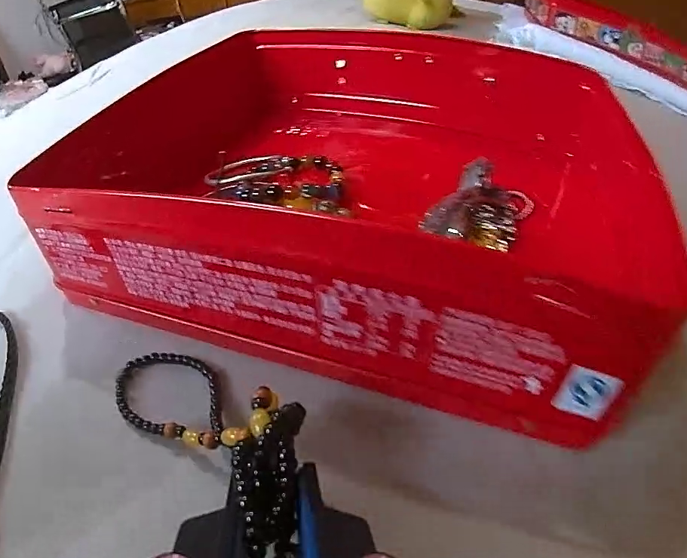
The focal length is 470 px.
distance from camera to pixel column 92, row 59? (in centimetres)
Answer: About 205.2cm
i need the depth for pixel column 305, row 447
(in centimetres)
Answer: About 13.9cm
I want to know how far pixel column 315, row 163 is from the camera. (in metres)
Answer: About 0.264m
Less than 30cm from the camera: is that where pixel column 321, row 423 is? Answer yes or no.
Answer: Yes
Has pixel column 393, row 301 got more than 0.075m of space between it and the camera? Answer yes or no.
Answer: Yes
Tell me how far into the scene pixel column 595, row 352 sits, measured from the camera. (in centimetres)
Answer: About 11.0cm
